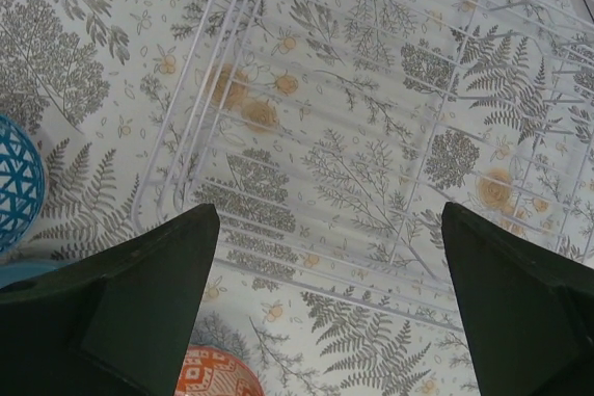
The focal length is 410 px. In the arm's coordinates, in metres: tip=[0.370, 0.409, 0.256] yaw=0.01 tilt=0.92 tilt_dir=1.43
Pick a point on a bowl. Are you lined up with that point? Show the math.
Bowl: at (22, 169)
Spot straight below the gripper: (281, 186)
Offset right in the picture ≈ -0.184 m
Offset up in the picture ≈ 0.014 m
Picture right, in the arm's axes = (cos(yaw), sin(yaw)) = (cos(0.01), sin(0.01)) = (1.000, 0.010)
Picture up, in the arm's axes = (-sin(yaw), cos(yaw)) = (-0.010, 1.000)
Move = offset right × picture right + offset up × picture up = -0.184 × (1.000, 0.010) + 0.014 × (-0.010, 1.000) = (-0.184, 0.012) m
Goal = tip + move = (0.370, 0.409) + (-0.184, 0.012) = (0.186, 0.421) m
Length of the move = √((-0.184)² + 0.012²) = 0.184 m
Lined up (within 0.02 m)? 0.184 ≥ 0.02, so no
